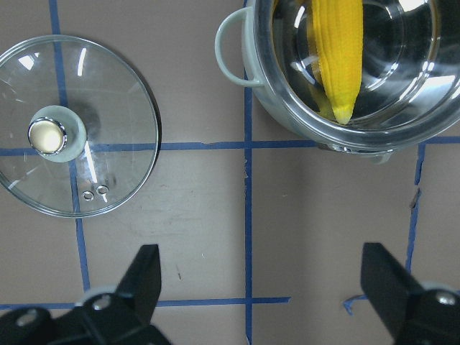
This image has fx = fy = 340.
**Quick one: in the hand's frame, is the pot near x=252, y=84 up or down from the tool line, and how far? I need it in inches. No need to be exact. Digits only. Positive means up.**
3

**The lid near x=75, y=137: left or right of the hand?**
left

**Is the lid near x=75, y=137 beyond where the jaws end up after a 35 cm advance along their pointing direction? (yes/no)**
No.

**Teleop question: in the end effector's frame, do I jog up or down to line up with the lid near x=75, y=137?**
up

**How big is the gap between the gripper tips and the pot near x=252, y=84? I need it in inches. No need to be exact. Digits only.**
8

